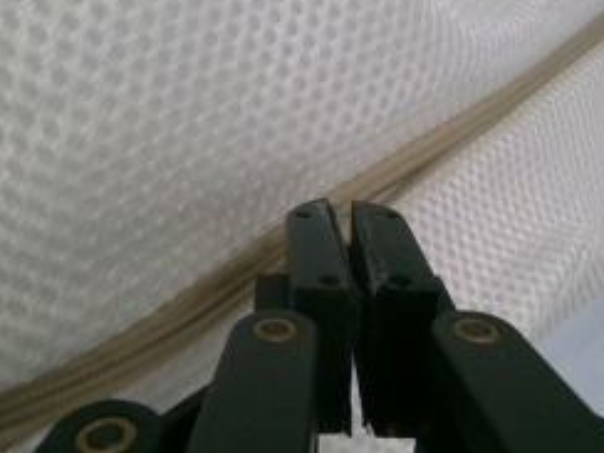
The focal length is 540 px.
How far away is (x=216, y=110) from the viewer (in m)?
0.132

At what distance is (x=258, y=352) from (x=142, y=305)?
5.0 cm

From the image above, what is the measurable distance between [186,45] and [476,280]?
114 mm

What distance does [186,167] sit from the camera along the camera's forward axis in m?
0.128

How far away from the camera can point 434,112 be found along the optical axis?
6.95 inches

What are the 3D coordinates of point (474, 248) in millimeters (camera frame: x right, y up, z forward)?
(56, -7, 178)

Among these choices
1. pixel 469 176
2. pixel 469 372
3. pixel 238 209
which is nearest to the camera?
pixel 469 372

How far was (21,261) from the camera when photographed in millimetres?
107

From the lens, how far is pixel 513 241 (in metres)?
0.188

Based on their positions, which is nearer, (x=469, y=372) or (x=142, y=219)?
(x=469, y=372)

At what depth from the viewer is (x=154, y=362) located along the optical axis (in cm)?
10.7

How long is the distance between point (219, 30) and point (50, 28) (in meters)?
0.038

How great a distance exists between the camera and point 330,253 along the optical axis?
93 millimetres

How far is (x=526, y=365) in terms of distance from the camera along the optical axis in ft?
0.216

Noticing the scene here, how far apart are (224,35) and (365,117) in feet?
0.156

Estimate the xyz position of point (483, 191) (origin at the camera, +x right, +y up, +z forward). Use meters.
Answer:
(0.062, 0.012, 0.185)

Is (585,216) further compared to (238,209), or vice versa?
(585,216)

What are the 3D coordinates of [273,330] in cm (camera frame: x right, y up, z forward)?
(-0.4, -1.5, 7.5)

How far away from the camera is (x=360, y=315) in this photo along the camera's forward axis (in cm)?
8.8

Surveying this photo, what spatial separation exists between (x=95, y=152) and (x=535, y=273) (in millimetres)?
151

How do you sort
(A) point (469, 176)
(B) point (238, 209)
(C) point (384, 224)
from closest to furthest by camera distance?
(C) point (384, 224) → (B) point (238, 209) → (A) point (469, 176)

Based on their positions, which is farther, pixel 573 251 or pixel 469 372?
pixel 573 251

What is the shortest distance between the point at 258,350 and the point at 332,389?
0.019 m
